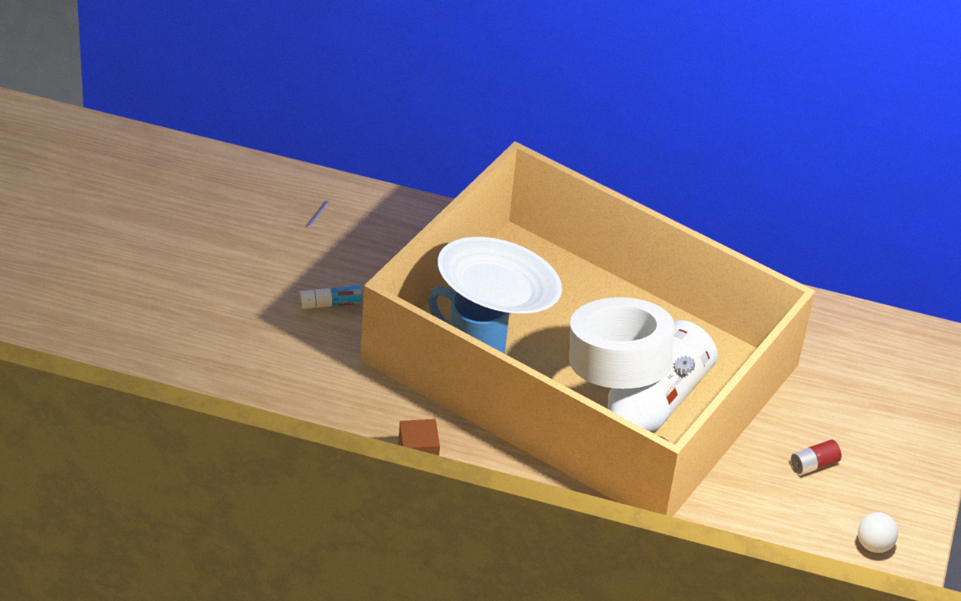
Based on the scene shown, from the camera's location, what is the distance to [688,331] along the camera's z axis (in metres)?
2.793

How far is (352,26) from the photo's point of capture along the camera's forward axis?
3.332m

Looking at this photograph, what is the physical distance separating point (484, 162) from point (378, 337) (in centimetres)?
70.2

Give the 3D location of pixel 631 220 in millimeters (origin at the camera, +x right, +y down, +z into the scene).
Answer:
(172, -92, 2875)

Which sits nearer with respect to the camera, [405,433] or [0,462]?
[0,462]

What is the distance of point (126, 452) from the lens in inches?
85.86

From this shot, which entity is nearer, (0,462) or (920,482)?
(0,462)

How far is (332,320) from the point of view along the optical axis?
2866 mm

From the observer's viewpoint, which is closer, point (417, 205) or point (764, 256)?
point (417, 205)

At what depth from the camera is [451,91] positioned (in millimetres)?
3361

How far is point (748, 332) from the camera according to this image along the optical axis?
287.1cm

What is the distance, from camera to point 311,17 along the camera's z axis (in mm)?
3341

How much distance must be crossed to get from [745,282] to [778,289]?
4.3cm

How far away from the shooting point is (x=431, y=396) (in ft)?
9.143

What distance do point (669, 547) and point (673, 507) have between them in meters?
0.615

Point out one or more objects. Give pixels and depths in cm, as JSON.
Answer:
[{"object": "battery", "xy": [330, 297], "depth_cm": 286.7}, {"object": "gear", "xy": [685, 364], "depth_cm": 274.8}]

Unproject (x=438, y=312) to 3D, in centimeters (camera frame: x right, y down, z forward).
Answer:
(-4.8, 1.4, 283.7)

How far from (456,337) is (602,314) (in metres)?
0.172
